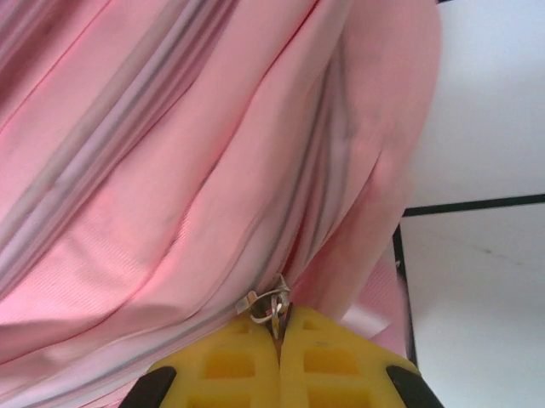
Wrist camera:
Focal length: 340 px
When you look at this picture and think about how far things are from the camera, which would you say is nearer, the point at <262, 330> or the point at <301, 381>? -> point at <301, 381>
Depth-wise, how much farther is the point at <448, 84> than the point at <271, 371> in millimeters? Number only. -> 90
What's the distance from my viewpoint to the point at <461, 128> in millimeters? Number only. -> 148
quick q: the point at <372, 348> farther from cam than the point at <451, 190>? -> no
